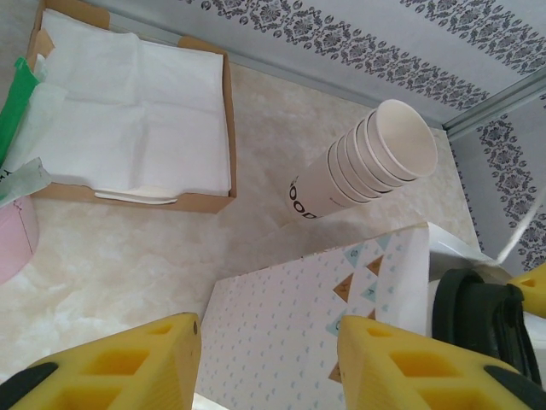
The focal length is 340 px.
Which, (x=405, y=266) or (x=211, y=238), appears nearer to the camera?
(x=405, y=266)

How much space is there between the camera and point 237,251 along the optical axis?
1.372ft

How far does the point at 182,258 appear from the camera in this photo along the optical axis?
14.99 inches

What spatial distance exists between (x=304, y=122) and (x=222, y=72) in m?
0.173

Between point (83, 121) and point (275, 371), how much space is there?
0.960ft

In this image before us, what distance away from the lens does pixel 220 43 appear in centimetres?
53.5

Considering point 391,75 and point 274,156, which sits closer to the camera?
point 274,156

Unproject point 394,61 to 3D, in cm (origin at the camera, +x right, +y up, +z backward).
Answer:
(23.5, 27.0, -61.7)

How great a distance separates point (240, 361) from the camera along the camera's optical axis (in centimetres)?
24.5

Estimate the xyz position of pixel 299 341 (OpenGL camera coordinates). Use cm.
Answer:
(1.9, -7.9, -19.8)

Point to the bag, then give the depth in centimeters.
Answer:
[291,324], 21.5 centimeters

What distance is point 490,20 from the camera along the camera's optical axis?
547 millimetres

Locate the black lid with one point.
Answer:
(479, 324)

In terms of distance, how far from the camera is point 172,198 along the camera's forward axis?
1.164 ft

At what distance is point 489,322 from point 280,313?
126 millimetres

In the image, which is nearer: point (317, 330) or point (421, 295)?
point (421, 295)

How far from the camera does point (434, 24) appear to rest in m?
0.544

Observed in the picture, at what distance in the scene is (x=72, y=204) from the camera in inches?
13.48

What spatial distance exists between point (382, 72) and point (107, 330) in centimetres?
62.1
